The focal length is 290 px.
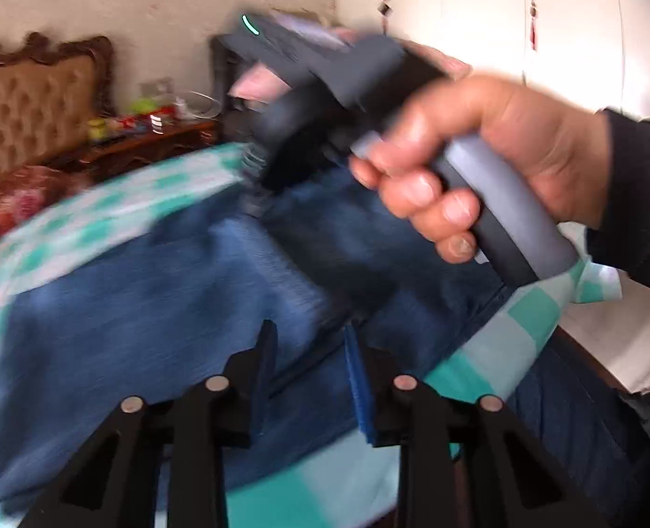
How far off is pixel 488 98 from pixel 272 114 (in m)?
0.086

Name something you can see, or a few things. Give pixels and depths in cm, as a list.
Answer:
- green-and-white checked cloth (79, 222): 30.7 cm

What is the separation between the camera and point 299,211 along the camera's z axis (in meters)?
0.263

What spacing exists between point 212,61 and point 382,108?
1.313m

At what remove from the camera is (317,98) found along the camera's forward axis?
10.2cm

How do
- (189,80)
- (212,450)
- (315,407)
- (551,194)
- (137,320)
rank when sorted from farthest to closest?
(189,80), (137,320), (315,407), (551,194), (212,450)

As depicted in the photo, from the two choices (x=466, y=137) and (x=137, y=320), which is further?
(x=137, y=320)

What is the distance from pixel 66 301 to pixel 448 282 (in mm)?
293

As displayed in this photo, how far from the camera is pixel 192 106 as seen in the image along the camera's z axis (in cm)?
106.4

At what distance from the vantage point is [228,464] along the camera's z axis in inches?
4.05

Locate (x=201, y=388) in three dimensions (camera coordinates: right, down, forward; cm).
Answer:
(-3.5, 3.6, 7.2)

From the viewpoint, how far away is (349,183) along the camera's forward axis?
0.308 meters

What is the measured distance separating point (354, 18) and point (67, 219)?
5.548ft

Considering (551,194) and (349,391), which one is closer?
(551,194)

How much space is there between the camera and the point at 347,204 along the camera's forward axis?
0.902ft

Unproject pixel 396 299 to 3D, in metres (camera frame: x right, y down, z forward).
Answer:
(0.046, 0.023, 0.181)

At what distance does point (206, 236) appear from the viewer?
229 millimetres

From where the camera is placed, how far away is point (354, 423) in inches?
4.87
